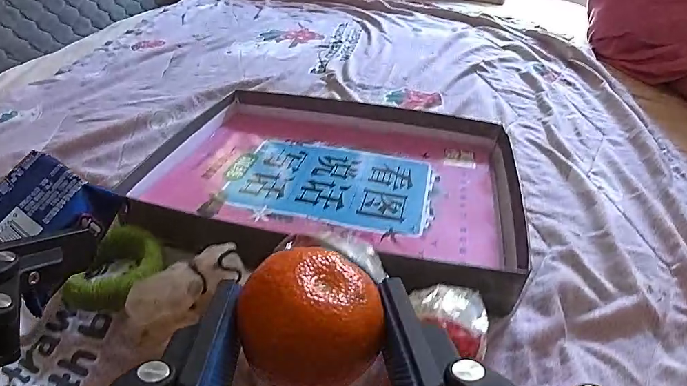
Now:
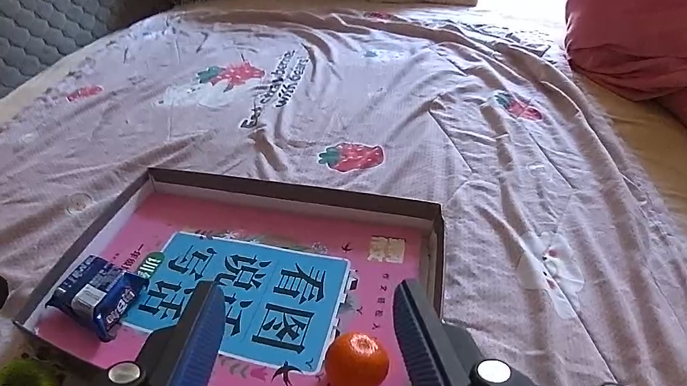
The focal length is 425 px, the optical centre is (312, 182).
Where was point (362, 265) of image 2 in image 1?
[441, 167]
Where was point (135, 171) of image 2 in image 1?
[215, 98]
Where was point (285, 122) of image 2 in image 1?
[351, 71]
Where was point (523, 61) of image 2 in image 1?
[552, 44]
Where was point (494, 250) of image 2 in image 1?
[547, 166]
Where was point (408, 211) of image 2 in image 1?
[475, 131]
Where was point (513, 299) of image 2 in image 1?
[568, 199]
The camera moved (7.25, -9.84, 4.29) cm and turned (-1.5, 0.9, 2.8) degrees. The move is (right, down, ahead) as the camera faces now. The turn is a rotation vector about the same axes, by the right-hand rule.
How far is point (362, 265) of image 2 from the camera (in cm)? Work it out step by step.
In image 1: (441, 167)
Lens distortion: small
Without the rotation = (441, 167) rotated by (1.5, -0.9, -2.8) degrees = (433, 150)
Disparity in y = 150 - 265 = -115 px
Pixels from centre = 150 - 182 = -32 px
Depth = (focal length * move down - pixels from centre * move ahead) / disparity = (425 * (-9.84) - (-32) * 4.29) / (-115) = (-4182 - (-137.28)) / (-115) = -4044.72 / (-115) = 35.2 cm
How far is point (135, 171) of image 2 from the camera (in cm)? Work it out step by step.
In image 1: (215, 98)
Lens distortion: too large to triangulate
Depth ≈ 45.8 cm
